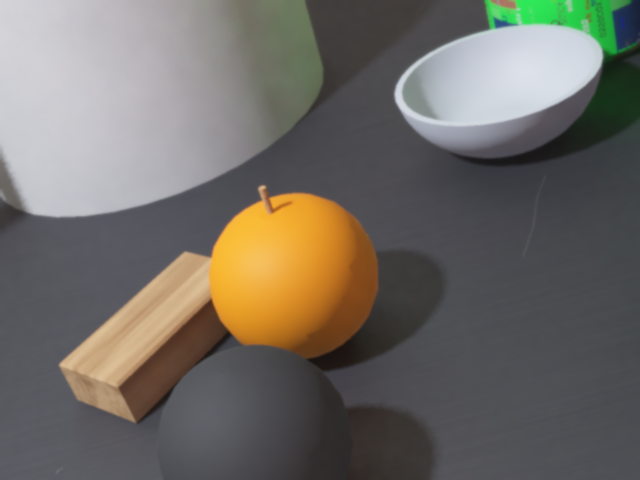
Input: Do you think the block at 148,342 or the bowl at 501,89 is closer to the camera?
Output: the block
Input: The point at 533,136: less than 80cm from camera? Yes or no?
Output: yes
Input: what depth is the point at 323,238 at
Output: 34.5cm
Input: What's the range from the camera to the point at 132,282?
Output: 45.0cm
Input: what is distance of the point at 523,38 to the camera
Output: 48.0cm
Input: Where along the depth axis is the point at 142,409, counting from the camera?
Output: 37.1cm
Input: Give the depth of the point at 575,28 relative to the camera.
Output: 47.8cm
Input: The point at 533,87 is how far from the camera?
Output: 47.9cm
